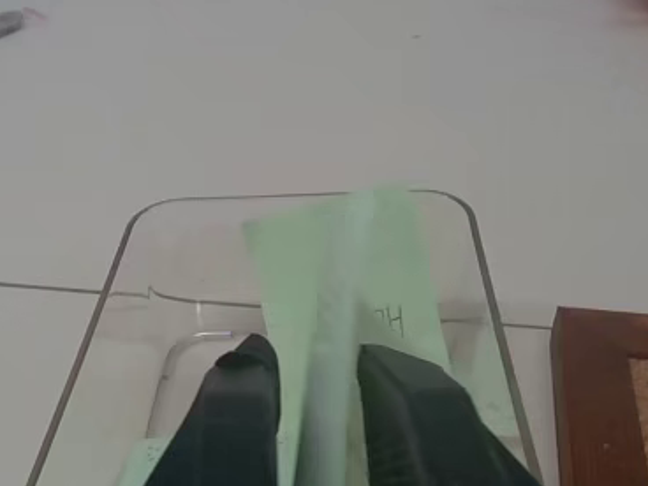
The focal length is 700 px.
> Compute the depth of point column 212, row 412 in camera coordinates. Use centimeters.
Around 7.5 cm.
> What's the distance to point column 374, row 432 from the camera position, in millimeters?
82 mm, roughly.
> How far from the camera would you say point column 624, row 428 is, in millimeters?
About 234 mm from the camera.
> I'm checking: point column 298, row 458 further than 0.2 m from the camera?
No.
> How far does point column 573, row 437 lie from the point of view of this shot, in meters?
The depth is 0.230 m.
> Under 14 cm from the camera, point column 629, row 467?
No.
